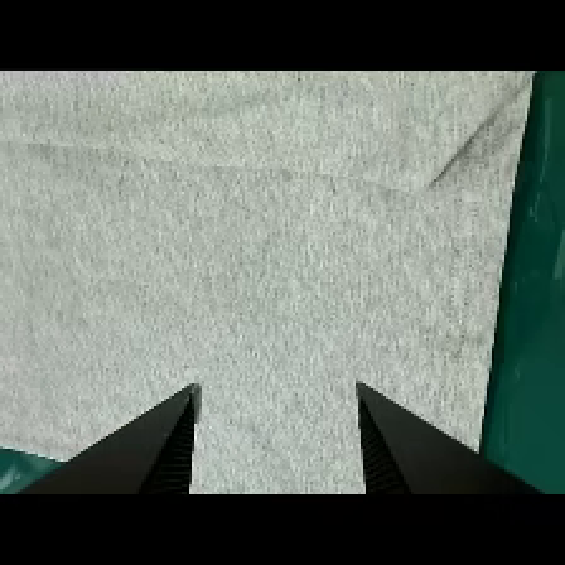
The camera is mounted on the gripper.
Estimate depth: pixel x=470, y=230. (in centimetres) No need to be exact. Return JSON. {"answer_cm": 27}
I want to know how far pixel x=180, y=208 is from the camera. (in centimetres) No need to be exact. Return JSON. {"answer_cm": 31}
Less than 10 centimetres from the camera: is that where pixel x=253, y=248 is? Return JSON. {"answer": false}
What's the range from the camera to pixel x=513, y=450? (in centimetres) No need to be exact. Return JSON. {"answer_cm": 30}
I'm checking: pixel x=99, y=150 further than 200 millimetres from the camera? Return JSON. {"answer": true}
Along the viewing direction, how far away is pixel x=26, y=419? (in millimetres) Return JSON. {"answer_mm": 400}
